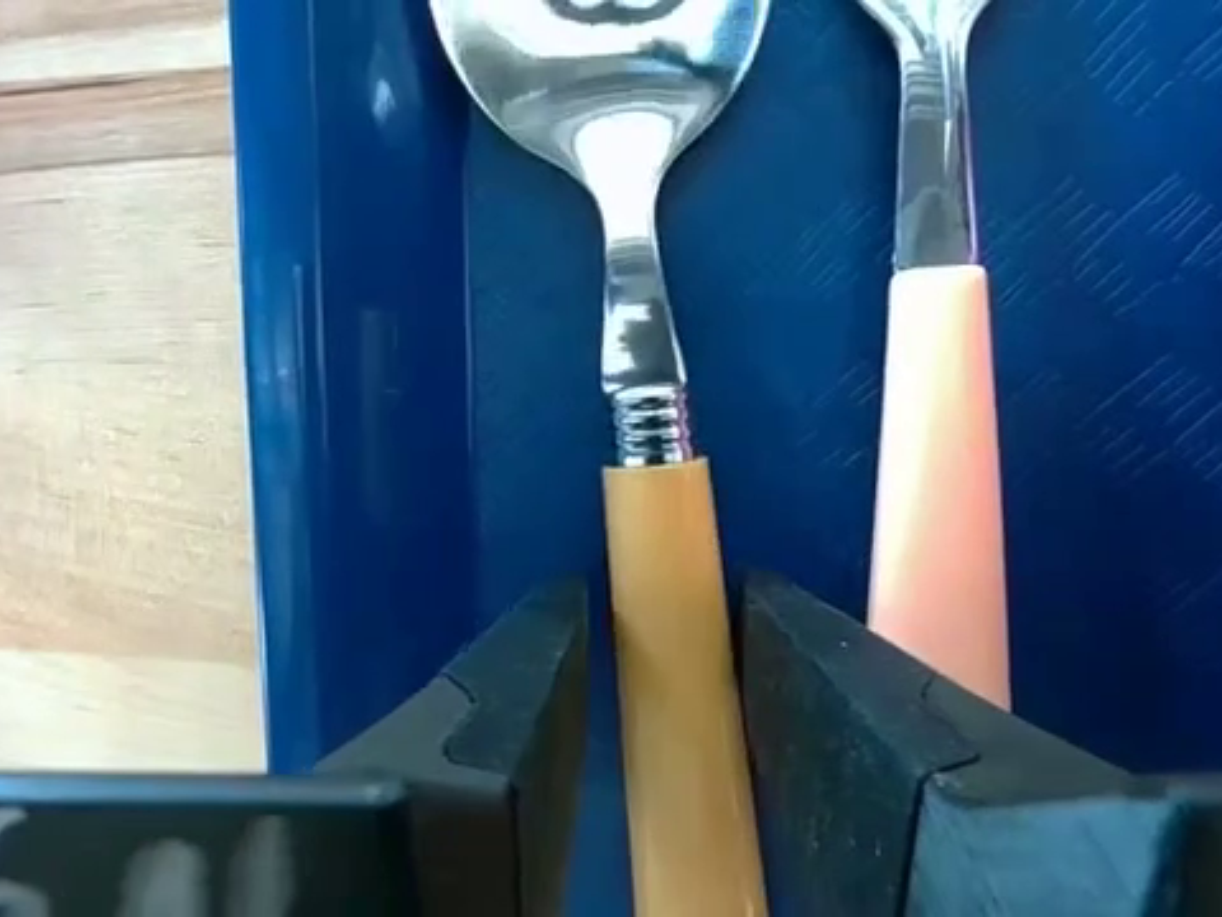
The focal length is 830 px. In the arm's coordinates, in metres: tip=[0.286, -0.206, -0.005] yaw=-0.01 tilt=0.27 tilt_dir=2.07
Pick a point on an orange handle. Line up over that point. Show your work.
Orange handle: at (665, 666)
Going straight down, the gripper lands at: (673, 609)
Gap right in the picture ≈ 0.000 m
Gap up in the picture ≈ -0.002 m
Picture right, in the arm's axes = (cos(yaw), sin(yaw)) = (cos(-0.01), sin(-0.01)) = (1.000, -0.010)
Picture up, in the arm's axes = (-sin(yaw), cos(yaw)) = (0.010, 1.000)
Move = gap right × picture right + gap up × picture up = 0.000 × (1.000, -0.010) + (-0.002) × (0.010, 1.000) = (0.000, -0.002) m
New position = tip + move = (0.286, -0.206) + (0.000, -0.002) = (0.286, -0.208) m
Distance to move = √(0.000² + (-0.002)²) = 0.002 m
Lined up to begin with (within 0.02 m)? 0.002 < 0.02, so yes
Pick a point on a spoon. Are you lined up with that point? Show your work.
Spoon: at (630, 304)
Going straight down, the gripper lands at: (673, 609)
Gap right in the picture ≈ -0.004 m
Gap up in the picture ≈ 0.039 m
Picture right, in the arm's axes = (cos(yaw), sin(yaw)) = (cos(-0.01), sin(-0.01)) = (1.000, -0.010)
Picture up, in the arm's axes = (-sin(yaw), cos(yaw)) = (0.010, 1.000)
Move = gap right × picture right + gap up × picture up = -0.004 × (1.000, -0.010) + 0.039 × (0.010, 1.000) = (-0.004, 0.039) m
New position = tip + move = (0.286, -0.206) + (-0.004, 0.039) = (0.282, -0.167) m
Distance to move = √((-0.004)² + 0.039²) = 0.039 m
Lined up (within 0.02 m)? 0.039 ≥ 0.02, so no
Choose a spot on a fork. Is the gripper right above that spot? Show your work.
Fork: at (935, 383)
Going straight down, the gripper lands at: (673, 609)
Gap right in the picture ≈ 0.031 m
Gap up in the picture ≈ 0.029 m
Picture right, in the arm's axes = (cos(yaw), sin(yaw)) = (cos(-0.01), sin(-0.01)) = (1.000, -0.010)
Picture up, in the arm's axes = (-sin(yaw), cos(yaw)) = (0.010, 1.000)
Move = gap right × picture right + gap up × picture up = 0.031 × (1.000, -0.010) + 0.029 × (0.010, 1.000) = (0.031, 0.029) m
New position = tip + move = (0.286, -0.206) + (0.031, 0.029) = (0.317, -0.177) m
Distance to move = √(0.031² + 0.029²) = 0.042 m
Lined up (within 0.02 m)? 0.042 ≥ 0.02, so no
